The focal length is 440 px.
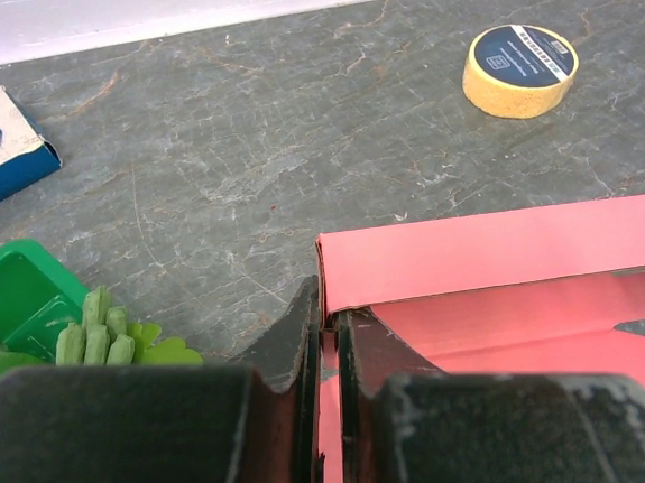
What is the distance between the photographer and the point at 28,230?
1.277 ft

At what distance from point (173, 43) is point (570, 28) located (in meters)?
0.471

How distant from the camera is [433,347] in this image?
0.178 metres

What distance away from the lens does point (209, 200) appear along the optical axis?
394 millimetres

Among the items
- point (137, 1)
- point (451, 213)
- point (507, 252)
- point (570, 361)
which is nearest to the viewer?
point (507, 252)

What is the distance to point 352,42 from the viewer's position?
0.505 metres

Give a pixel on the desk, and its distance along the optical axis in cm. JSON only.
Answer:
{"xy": [254, 165], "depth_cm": 41.3}

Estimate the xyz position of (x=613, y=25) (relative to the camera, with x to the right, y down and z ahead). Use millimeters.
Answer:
(344, -256, 498)

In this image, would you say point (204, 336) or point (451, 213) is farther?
point (451, 213)

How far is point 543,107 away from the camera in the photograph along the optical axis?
1.362 feet

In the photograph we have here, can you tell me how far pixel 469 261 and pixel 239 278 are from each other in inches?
10.31

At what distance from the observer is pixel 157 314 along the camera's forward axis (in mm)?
339

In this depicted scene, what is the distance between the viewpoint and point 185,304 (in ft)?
1.121

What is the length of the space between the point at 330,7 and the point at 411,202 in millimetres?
318

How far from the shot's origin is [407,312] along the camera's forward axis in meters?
0.182

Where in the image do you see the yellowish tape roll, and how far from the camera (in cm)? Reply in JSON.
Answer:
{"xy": [521, 70], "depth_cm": 40.6}

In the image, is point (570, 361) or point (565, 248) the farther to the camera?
point (570, 361)

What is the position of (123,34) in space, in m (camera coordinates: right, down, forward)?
(-0.244, -0.255, 0.539)

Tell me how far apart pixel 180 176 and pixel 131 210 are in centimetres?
5.2
